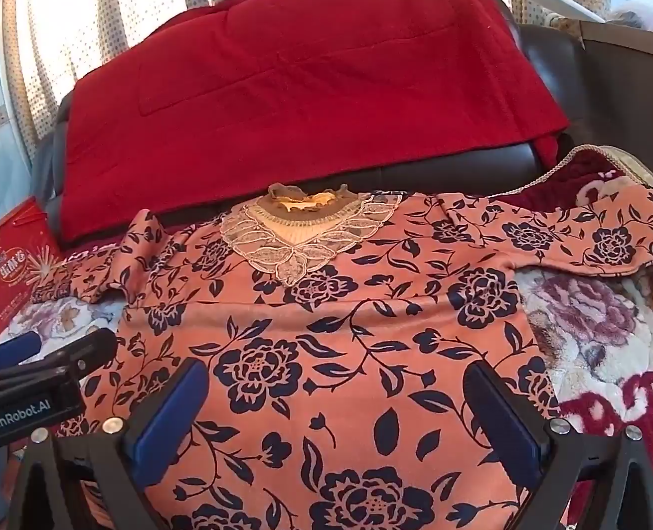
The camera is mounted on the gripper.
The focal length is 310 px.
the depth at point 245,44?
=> Approx. 505 millimeters
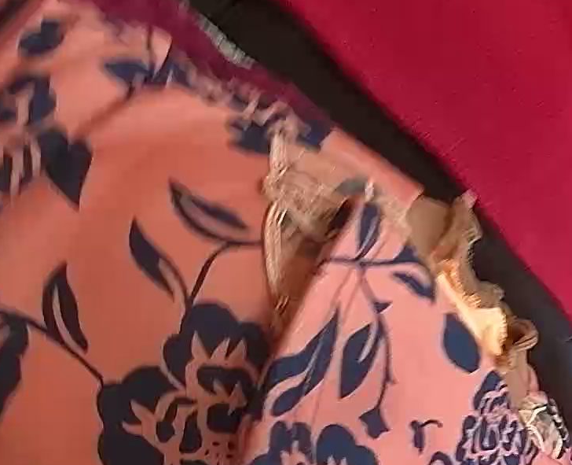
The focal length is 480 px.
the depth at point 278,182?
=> Approx. 169 millimeters
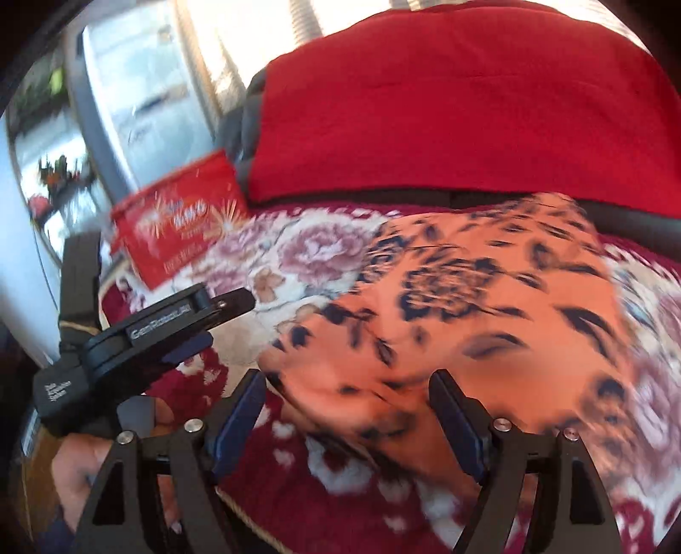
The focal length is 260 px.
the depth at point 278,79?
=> Approx. 532 millimeters
